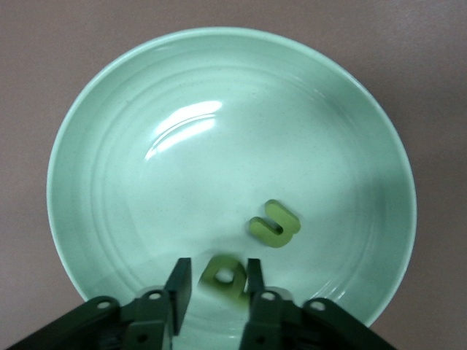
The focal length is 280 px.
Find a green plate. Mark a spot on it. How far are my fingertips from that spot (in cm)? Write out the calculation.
Where the fingertips would meet: pixel (218, 284), depth ≈ 16.4 cm
Green plate: pixel (211, 123), depth ≈ 16.1 cm
Ahead = object depth - fingertip depth = 16.1 - 16.4 = -0.3 cm
Right of the fingertips ≈ -0.3 cm
Down from the fingertips ≈ -9.3 cm
Distance = √(ahead² + right² + down²) = √((-0.3)² + (-0.3)² + (-9.3)²) = 9.3 cm
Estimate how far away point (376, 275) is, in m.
0.154
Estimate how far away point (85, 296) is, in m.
0.173
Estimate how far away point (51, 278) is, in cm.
20.7
